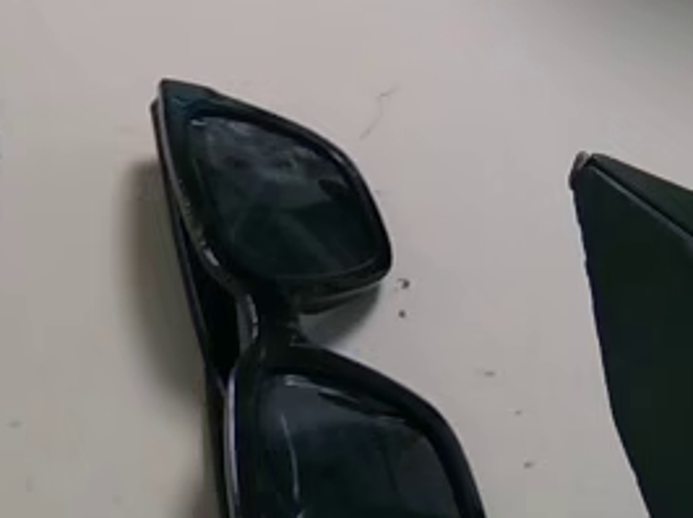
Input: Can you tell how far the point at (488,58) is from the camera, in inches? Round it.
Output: It's about 12 inches away.
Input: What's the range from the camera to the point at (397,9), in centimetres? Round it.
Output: Roughly 31 centimetres.
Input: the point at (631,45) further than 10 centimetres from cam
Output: Yep
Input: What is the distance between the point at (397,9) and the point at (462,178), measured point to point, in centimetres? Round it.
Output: I get 7 centimetres.
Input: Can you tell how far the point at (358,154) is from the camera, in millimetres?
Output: Maybe 272 millimetres.
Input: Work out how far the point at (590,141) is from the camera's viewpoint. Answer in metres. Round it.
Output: I'd say 0.28 metres.
